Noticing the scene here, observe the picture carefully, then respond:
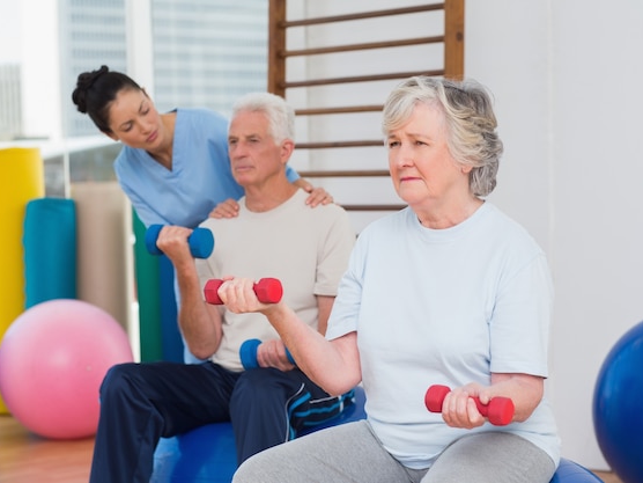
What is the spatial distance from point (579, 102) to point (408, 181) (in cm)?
237

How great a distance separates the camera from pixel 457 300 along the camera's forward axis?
9.06 feet

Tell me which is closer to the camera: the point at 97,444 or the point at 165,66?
the point at 97,444

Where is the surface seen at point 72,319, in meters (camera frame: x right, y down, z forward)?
(-0.90, 0.28, 6.02)

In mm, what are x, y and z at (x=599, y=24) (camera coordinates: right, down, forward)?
(837, -651, 5018)

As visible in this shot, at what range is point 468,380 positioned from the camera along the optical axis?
273cm

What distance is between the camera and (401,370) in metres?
2.80

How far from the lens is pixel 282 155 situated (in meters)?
4.26

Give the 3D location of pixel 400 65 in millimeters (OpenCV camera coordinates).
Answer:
(268, -594, 5637)

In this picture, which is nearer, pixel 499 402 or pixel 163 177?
pixel 499 402

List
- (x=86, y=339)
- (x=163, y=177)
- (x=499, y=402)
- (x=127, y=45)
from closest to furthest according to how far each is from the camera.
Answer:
(x=499, y=402) → (x=163, y=177) → (x=86, y=339) → (x=127, y=45)

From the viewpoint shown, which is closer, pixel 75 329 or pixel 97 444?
pixel 97 444

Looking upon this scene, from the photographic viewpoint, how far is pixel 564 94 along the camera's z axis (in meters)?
5.11

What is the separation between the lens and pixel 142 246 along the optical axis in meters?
6.48

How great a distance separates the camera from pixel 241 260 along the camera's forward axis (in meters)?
4.21

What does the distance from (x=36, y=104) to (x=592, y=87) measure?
3288 mm

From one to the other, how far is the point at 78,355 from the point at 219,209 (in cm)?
172

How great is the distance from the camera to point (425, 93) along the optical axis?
281 centimetres

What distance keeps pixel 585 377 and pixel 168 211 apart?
1401 mm

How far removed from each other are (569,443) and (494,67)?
1.20 m

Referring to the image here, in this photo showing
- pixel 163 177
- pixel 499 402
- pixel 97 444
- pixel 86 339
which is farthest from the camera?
pixel 86 339

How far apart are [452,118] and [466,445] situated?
55 centimetres

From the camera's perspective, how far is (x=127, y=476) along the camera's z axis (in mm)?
3678
